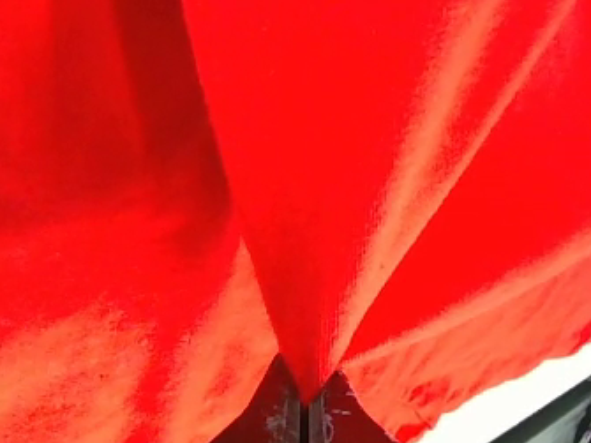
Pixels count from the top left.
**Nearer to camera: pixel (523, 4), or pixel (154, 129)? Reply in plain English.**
Pretty sure it's pixel (154, 129).

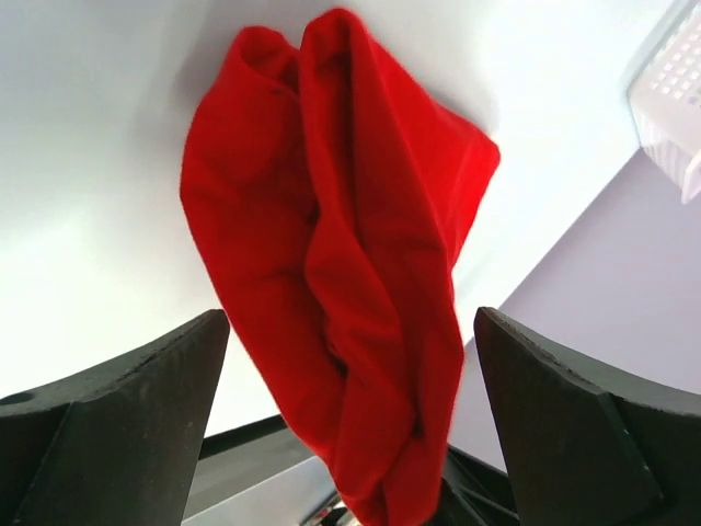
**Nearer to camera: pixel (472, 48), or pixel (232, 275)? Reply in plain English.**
Pretty sure it's pixel (232, 275).

